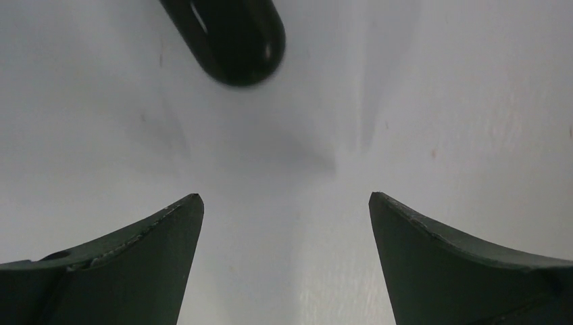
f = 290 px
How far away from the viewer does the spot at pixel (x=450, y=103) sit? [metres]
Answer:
0.153 metres
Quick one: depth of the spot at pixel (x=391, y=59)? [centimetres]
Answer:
14.2 centimetres
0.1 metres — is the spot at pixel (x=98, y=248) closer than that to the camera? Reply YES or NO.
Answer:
YES
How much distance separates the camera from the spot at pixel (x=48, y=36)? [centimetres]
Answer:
13.2 centimetres
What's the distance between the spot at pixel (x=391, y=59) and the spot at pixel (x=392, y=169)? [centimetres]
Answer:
6.2 centimetres
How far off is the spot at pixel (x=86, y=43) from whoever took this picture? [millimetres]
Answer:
134 millimetres
